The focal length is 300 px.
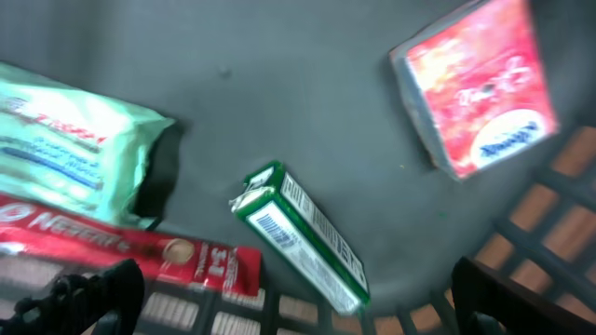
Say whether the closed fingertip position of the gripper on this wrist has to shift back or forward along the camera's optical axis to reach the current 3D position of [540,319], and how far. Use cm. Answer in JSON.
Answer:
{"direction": "back", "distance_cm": 3.2}

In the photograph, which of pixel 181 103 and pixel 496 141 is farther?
pixel 181 103

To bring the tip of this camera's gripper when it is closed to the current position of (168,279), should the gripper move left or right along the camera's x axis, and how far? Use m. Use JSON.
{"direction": "left", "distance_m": 0.069}

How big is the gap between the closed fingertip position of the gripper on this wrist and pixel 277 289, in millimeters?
104

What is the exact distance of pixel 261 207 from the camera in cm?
14.6

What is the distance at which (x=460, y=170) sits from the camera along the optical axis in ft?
0.484

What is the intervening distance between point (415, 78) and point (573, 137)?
0.091 metres

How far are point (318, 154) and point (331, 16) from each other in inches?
2.79

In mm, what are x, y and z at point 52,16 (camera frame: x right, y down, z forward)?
(-119, -73, 145)

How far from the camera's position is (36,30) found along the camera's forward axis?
14.7 centimetres

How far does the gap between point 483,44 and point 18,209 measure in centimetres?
23.2

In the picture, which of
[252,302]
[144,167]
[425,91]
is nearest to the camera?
[425,91]

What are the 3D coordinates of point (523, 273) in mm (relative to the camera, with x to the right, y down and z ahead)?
(112, 53, 149)

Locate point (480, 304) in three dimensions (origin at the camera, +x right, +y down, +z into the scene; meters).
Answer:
(0.046, 0.035, 0.076)

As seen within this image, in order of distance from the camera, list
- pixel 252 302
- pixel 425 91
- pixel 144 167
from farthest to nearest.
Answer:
pixel 252 302 > pixel 144 167 > pixel 425 91

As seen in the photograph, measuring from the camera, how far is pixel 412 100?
148mm

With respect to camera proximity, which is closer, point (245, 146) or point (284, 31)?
point (284, 31)

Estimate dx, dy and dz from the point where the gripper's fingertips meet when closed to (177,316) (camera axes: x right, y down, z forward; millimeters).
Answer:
(-61, 42, 56)

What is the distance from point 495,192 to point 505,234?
0.078 feet

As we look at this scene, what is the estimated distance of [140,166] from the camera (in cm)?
15.1

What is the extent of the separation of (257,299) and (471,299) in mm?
127

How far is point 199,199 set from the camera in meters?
0.182

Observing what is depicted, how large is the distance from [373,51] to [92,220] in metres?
0.172

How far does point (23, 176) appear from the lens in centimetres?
15.1

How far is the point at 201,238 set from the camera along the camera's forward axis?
0.629 ft

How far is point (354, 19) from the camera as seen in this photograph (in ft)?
0.480

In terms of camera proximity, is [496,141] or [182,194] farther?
[182,194]
